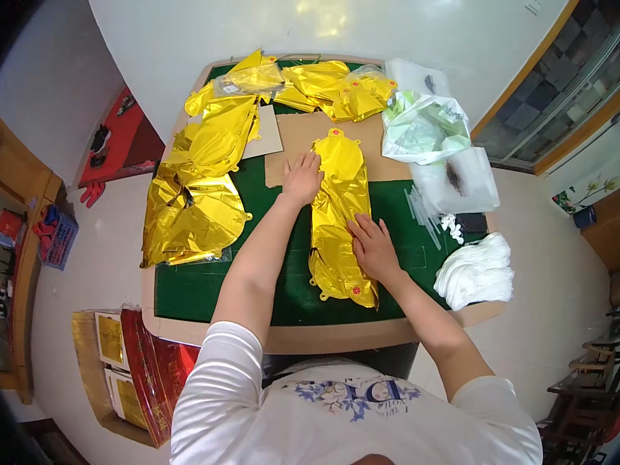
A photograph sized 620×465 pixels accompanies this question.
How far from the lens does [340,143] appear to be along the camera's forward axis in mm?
575

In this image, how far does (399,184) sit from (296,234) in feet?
0.926

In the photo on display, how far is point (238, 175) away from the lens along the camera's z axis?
1.839 ft

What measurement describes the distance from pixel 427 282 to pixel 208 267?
1.575ft

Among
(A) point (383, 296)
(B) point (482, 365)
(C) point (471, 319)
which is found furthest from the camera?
(C) point (471, 319)

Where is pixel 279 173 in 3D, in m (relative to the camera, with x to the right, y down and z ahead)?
(-0.071, -0.137, 0.545)

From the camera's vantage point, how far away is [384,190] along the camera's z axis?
1.808 ft

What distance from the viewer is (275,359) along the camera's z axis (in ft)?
1.778

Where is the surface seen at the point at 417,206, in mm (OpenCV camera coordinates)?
(262, -64, 536)

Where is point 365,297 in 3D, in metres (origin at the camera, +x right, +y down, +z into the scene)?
(0.112, 0.134, 0.468)

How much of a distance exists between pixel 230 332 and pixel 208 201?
344 mm

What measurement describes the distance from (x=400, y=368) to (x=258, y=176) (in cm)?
61.7

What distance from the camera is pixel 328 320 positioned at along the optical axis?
45.9cm

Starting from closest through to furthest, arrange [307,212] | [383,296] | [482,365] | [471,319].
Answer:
[482,365]
[383,296]
[307,212]
[471,319]

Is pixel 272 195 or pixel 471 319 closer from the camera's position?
pixel 272 195

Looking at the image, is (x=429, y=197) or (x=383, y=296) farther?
(x=429, y=197)

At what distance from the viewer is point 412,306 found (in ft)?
1.294

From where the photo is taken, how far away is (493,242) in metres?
0.490

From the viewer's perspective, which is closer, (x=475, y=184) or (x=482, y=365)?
(x=482, y=365)

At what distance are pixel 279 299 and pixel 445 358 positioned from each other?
1.115 ft

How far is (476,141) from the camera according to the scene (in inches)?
61.40

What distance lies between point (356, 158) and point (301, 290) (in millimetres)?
341

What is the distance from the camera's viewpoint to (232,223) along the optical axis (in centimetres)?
49.6
